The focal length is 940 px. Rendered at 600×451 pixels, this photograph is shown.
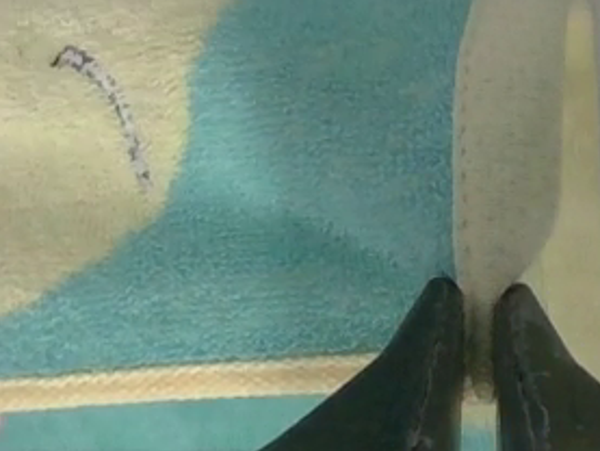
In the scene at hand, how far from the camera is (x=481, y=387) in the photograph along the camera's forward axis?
13.5 cm

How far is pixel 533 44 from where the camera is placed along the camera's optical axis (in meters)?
0.14

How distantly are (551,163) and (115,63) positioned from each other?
2.82 inches

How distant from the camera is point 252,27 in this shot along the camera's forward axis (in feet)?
0.50

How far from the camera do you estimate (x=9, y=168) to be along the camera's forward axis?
16.8 cm

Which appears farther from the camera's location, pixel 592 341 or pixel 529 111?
pixel 592 341

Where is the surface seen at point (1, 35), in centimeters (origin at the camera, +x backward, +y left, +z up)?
(-16.3, 4.7, 3.1)

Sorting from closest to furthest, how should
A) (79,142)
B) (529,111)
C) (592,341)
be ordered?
1. (529,111)
2. (79,142)
3. (592,341)

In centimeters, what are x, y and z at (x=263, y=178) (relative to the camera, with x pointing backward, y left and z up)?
(-15.5, 0.5, 0.8)

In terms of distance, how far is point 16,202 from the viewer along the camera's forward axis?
0.556 ft

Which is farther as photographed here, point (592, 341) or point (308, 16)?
point (592, 341)

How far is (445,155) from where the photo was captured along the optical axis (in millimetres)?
143

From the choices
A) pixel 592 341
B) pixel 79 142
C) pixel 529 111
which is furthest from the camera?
pixel 592 341

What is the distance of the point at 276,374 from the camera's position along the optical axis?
0.531 ft

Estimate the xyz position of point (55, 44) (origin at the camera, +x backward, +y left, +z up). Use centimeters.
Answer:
(-16.0, 3.8, 2.9)

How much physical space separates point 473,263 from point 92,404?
74mm

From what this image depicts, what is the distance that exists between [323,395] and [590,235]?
0.07 meters

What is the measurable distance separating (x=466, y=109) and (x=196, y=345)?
2.43 inches

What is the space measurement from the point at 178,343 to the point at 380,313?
3.5 cm

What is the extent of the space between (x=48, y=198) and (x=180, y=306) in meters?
0.03

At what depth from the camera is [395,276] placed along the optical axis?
15.2 cm

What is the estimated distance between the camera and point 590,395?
0.300 feet
